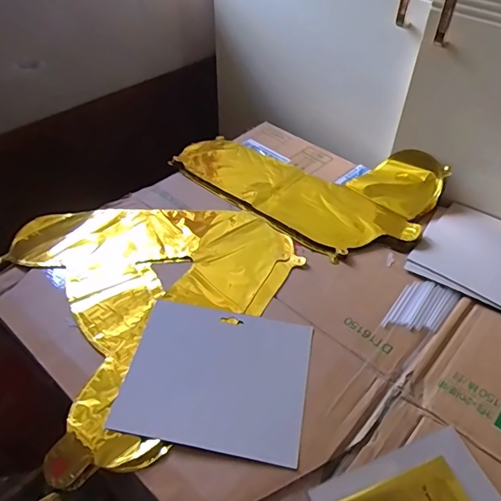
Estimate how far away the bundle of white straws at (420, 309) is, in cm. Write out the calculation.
Endpoints: (381, 325), (460, 294)
True span ≈ 10.6 cm
Apparent span = √((460 − 381)² + (325 − 294)²) = 85 px
Focal length ≈ 460 px
Distance from the camera = focal length × true span ÷ apparent span = 460 × 10.6 ÷ 85 = 57.4 cm
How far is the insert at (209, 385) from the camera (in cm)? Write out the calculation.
Endpoints: (129, 368), (304, 403)
True span ≈ 19.7 cm
Apparent span = √((304 − 129)² + (403 − 368)²) = 178 px
Distance from the camera = focal length × true span ÷ apparent span = 460 × 19.7 ÷ 178 = 50.9 cm
